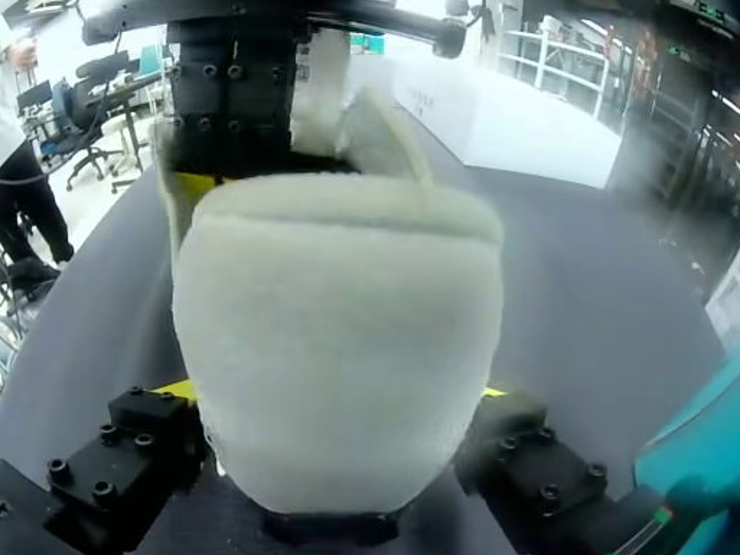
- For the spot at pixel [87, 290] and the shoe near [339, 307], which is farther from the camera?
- the spot at pixel [87, 290]
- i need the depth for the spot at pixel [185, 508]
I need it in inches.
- about 3.2 inches
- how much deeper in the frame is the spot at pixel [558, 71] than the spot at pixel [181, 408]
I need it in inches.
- about 101.6 inches
